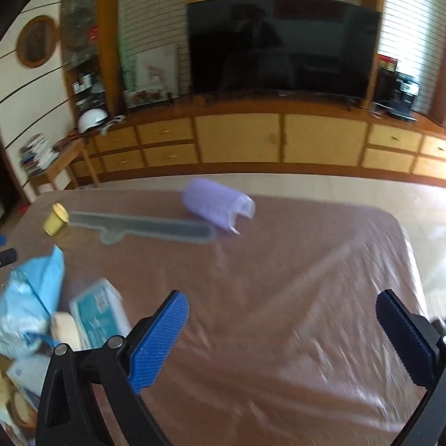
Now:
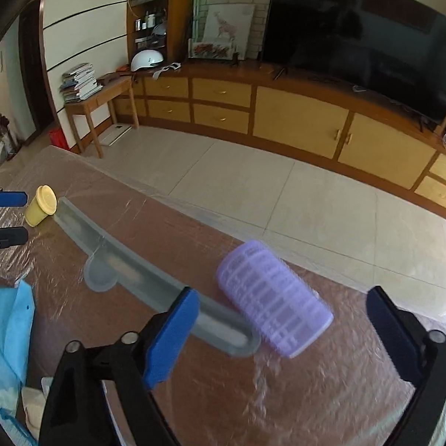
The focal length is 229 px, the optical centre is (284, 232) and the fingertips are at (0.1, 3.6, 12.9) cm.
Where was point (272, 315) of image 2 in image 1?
[216, 205]
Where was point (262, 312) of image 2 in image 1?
[211, 206]
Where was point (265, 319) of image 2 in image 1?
[214, 209]
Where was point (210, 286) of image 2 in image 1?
[182, 212]
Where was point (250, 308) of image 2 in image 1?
[205, 207]
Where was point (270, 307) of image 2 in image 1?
[213, 202]
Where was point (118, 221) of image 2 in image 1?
[116, 206]
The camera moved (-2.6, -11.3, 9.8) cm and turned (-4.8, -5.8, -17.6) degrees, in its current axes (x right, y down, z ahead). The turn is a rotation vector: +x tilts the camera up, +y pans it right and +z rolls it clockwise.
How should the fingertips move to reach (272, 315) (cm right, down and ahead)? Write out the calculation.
Same point in image 1: (216, 205)
Lens distortion: small
Without the rotation = (216, 205) rotated by (4.8, 5.8, 17.6) degrees = (253, 171)
Parallax in y = 171 - 315 = -144 px
Pixels from centre = 171 - 232 = -61 px
Depth = (focal length * move down - pixels from centre * move ahead) / parallax = (229 * (-11.3) - (-61) * 9.8) / (-144) = (-2587.7 - (-597.8)) / (-144) = -1989.9 / (-144) = 13.8 cm
Right of the camera ~ -0.8 cm
Down from the camera ~ 5.2 cm
Offset = (right, down, depth) - fingertips = (-0.8, 5.2, 13.8) - (0.1, 3.6, 12.9) = (-0.9, 1.6, 0.9) cm
Between the fingers? maybe
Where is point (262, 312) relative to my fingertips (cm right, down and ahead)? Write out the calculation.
Same point in image 1: (211, 206)
Lens distortion: small
Without the rotation = (211, 206) rotated by (4.8, 5.8, 17.6) degrees = (248, 170)
Parallax in y = 170 - 312 = -142 px
Pixels from centre = 170 - 232 = -62 px
Depth = (focal length * move down - pixels from centre * move ahead) / parallax = (229 * (-11.3) - (-62) * 9.8) / (-142) = (-2587.7 - (-607.6)) / (-142) = -1980.1 / (-142) = 13.9 cm
Right of the camera ~ -1.4 cm
Down from the camera ~ 5.1 cm
Offset = (right, down, depth) - fingertips = (-1.4, 5.1, 13.9) - (0.1, 3.6, 12.9) = (-1.5, 1.5, 1.0) cm
Between the fingers? maybe
